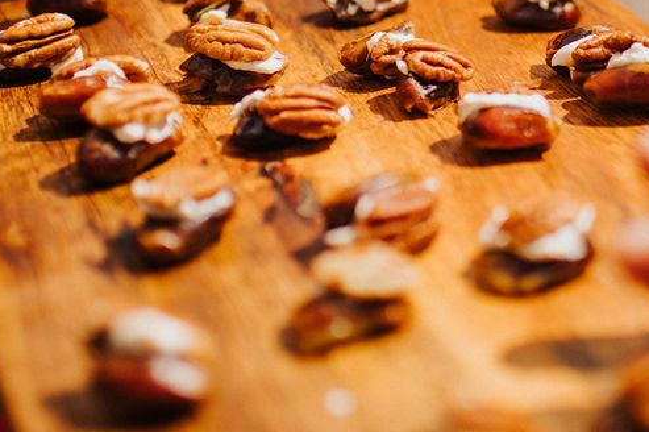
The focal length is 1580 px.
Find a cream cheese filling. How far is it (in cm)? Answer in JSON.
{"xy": [502, 100], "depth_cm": 54.5}
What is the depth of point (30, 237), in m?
0.506
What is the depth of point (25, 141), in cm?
55.9
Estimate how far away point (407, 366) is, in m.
0.454
